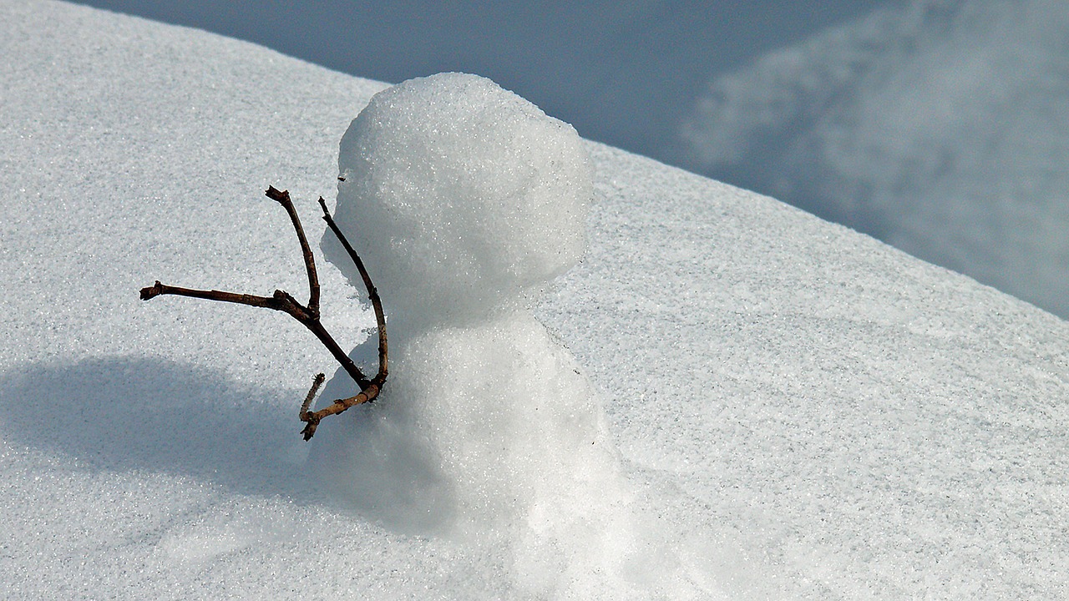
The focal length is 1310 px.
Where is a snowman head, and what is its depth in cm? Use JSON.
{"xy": [458, 199], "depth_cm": 47.8}
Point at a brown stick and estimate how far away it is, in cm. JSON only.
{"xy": [306, 316], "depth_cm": 47.7}
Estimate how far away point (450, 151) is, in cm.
47.9
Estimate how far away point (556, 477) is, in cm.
51.4
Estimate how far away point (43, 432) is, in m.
0.55
